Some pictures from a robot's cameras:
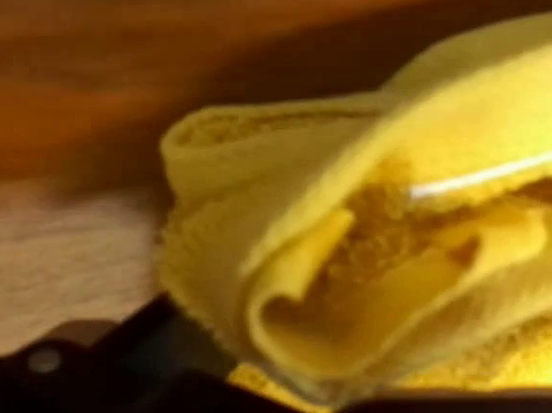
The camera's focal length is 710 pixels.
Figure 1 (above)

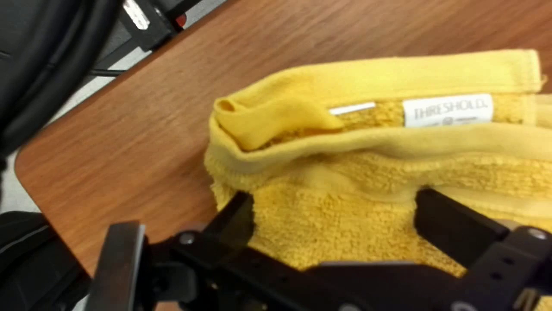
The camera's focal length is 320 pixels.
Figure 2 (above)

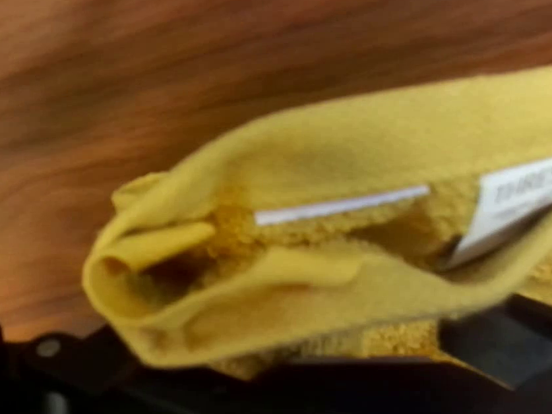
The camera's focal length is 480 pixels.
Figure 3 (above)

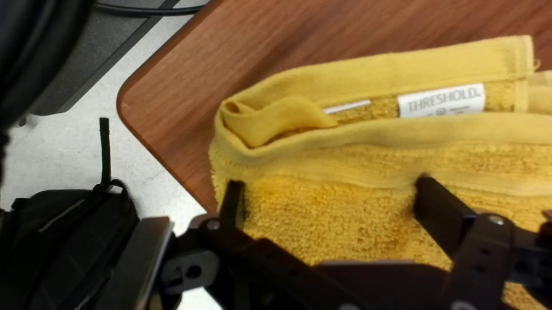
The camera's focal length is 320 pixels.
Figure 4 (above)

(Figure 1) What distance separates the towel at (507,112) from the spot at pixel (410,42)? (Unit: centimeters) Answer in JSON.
{"answer_cm": 2.6}
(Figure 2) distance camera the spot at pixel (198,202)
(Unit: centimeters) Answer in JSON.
{"answer_cm": 17.0}
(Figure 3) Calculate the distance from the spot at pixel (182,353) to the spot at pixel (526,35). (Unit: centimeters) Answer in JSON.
{"answer_cm": 11.0}
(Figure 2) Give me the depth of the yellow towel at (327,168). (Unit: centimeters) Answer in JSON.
{"answer_cm": 15.1}
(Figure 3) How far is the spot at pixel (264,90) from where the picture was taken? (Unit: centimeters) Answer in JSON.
{"answer_cm": 12.2}
